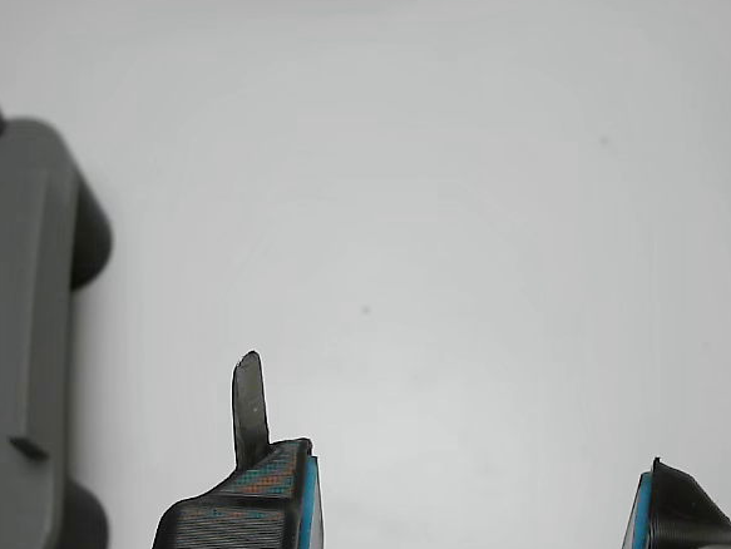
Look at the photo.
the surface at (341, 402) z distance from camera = 0.286 metres
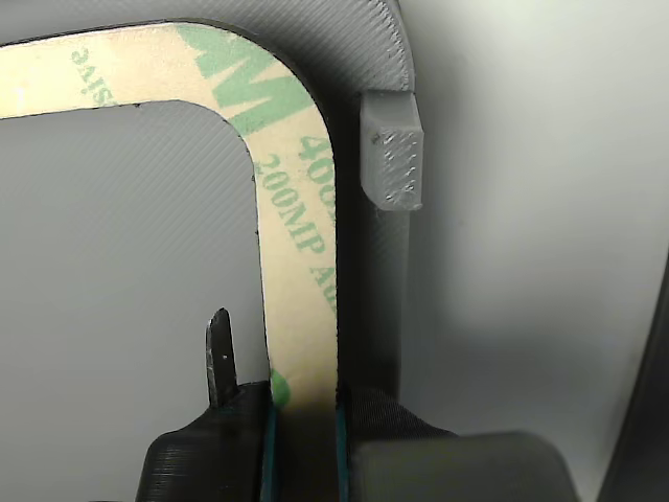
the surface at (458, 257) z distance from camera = 0.186 metres
